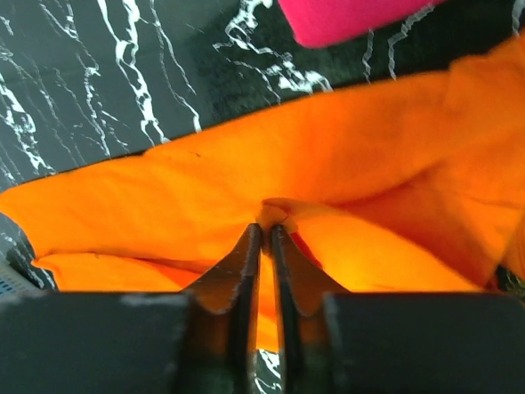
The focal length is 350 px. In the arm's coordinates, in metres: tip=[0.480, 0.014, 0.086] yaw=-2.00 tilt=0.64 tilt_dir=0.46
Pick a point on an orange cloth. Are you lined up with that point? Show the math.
Orange cloth: pixel (419, 172)
Where the gripper would land if lowered straight down: (323, 171)
Error right in the image ≈ 0.051 m
Error up in the image ≈ 0.014 m
Image right, in the arm's axes = (cos(yaw), sin(yaw)) = (cos(-2.00), sin(-2.00)) = (-0.416, -0.909)
Image up, in the arm's axes = (-sin(yaw), cos(yaw)) = (0.909, -0.416)
Move = error right · image right + error up · image up = 0.051 · (-0.416, -0.909) + 0.014 · (0.909, -0.416) = (-0.008, -0.052) m
Goal = tip + move = (0.480, 0.014) + (-0.008, -0.052) = (0.472, -0.038) m
Length of the move = √((-0.008)² + (-0.052)²) = 0.053 m
Lined up (within 0.02 m)? 0.053 ≥ 0.02, so no
